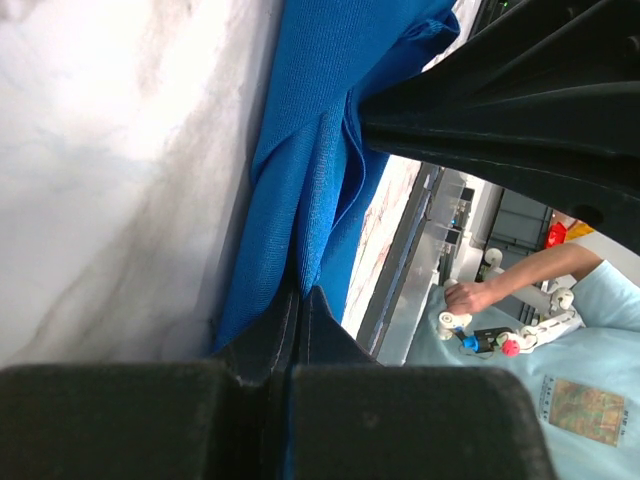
the spot at (281, 95) distance to camera (metres):
0.099
measured depth of the spot at (398, 83) (metres):
0.134
the spot at (487, 258) camera depth (metres):
1.143
nearer to lens (the spot at (366, 63) / the spot at (39, 240)):
spot at (39, 240)
depth to the spot at (120, 193) (metres):
0.071
the spot at (176, 149) distance from viewpoint (metres):
0.080
